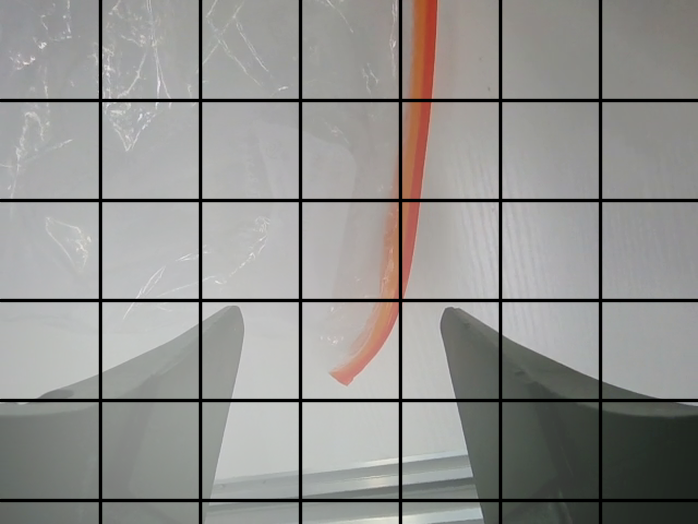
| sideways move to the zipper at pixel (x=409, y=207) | right 0.04 m |
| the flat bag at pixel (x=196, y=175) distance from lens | 0.27 m |
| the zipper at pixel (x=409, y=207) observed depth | 0.25 m |
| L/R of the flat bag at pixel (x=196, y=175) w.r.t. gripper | left |
